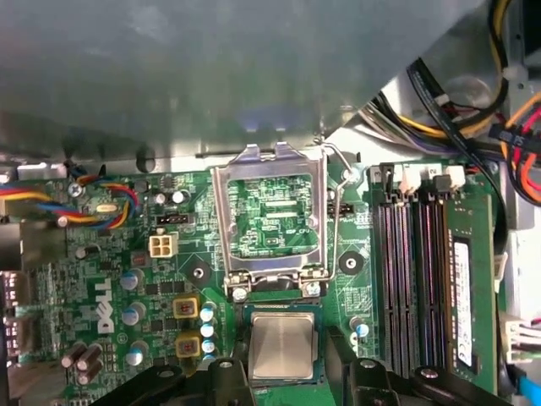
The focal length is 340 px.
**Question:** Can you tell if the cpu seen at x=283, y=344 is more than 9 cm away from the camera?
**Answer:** Yes.

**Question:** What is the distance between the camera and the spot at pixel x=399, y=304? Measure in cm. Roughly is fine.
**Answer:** About 16 cm.

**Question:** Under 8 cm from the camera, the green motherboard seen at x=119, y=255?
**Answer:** No.

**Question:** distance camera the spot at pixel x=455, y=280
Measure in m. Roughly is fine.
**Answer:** About 0.16 m.

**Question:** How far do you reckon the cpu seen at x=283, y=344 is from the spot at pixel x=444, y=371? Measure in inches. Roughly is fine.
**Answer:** About 3 in.

